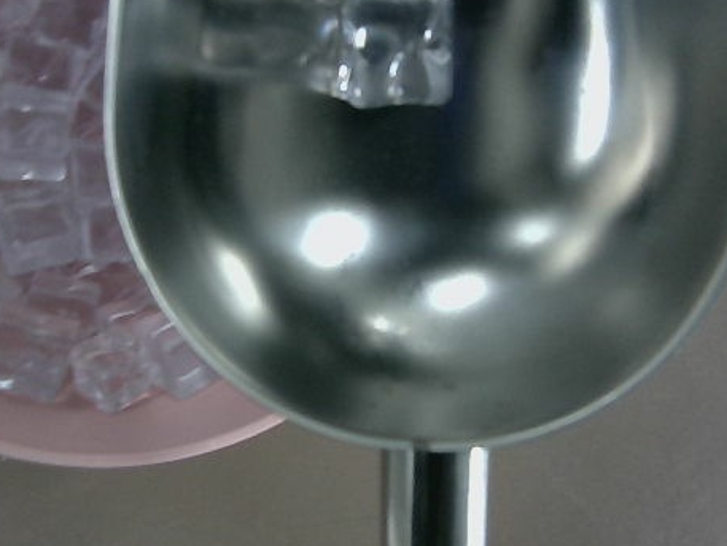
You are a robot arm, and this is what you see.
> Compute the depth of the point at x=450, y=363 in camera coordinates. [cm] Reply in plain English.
In this image, the depth of the point at x=450, y=363 is roughly 12.3cm.
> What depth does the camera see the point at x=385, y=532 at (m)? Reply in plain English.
From the viewpoint of this photo, the point at x=385, y=532 is 0.127m away.
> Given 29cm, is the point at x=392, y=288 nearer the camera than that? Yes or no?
Yes
